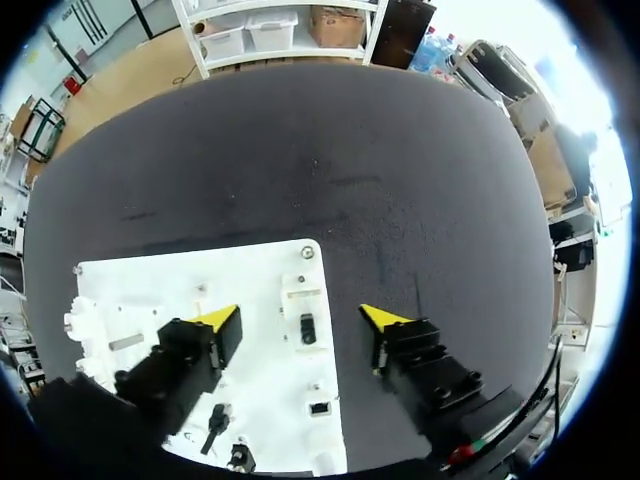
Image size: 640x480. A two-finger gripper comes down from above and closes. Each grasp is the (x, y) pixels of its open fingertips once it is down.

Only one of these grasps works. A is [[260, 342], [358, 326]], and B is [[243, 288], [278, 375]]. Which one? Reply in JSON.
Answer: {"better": "A", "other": "misses"}

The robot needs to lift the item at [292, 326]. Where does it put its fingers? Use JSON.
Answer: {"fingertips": [[269, 318], [342, 308]]}

